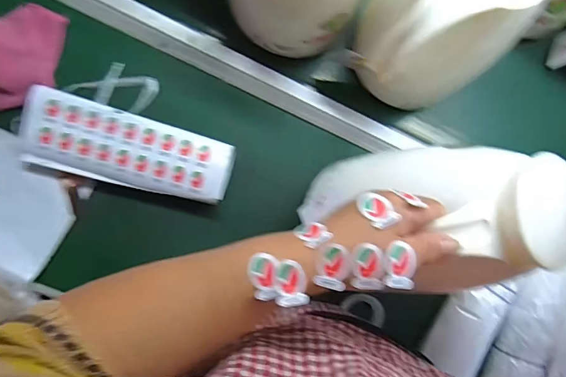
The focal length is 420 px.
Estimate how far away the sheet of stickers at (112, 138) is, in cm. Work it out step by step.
Endpoints: (20, 120), (231, 174)
Actual span ~ 26.3 cm
Span in pixels = sqrt((231 - 20)**2 + (174 - 120)**2) = 218 px
Distance = focal length * actual span / span in pixels = 420 * 26.3 / 218 = 50.7 cm
